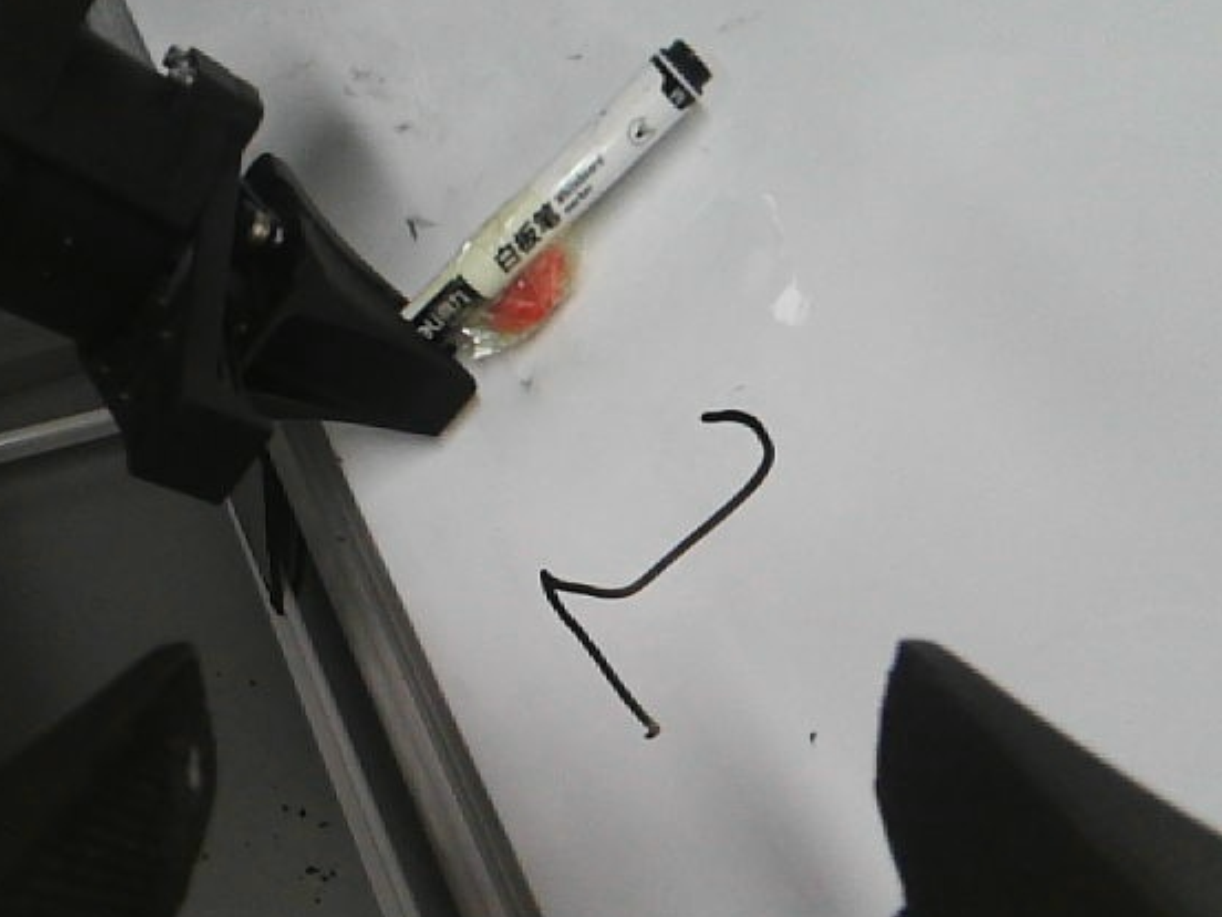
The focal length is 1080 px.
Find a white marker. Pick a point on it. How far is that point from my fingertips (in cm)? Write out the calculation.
Where the fingertips would meet: pixel (568, 721), depth ≈ 11.7 cm
White marker: pixel (658, 96), depth ≈ 26.3 cm
Ahead = object depth − fingertip depth = 26.3 − 11.7 = 14.6 cm
Right of the fingertips ≈ 2.3 cm
Down from the fingertips ≈ -11.2 cm
Distance = √(ahead² + right² + down²) = √(14.6² + 2.3² + (-11.2)²) = 18.5 cm
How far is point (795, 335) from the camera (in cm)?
25.2
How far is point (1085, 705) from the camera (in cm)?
20.7
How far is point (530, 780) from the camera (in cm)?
26.9
